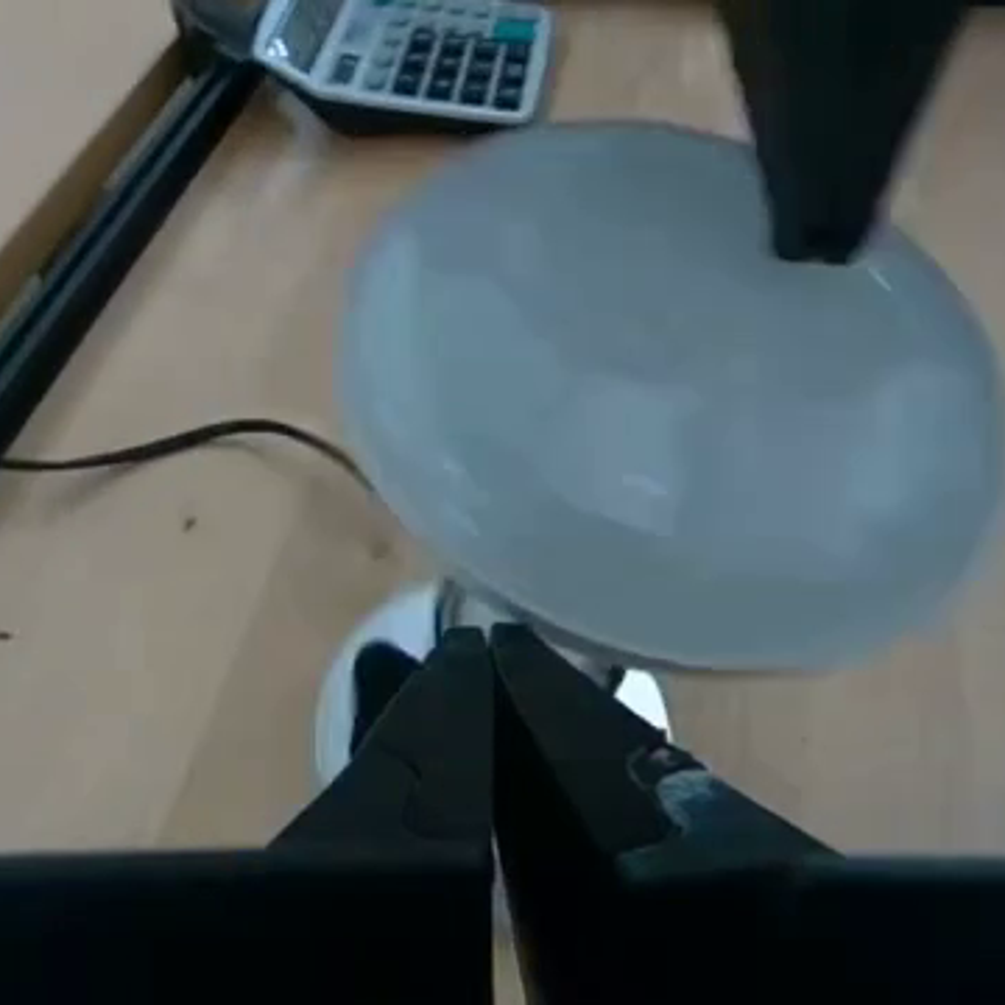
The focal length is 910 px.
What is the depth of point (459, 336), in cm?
11.6
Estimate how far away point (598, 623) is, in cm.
10.2
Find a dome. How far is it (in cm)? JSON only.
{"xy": [679, 420], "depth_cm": 11.0}
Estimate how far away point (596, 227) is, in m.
0.12
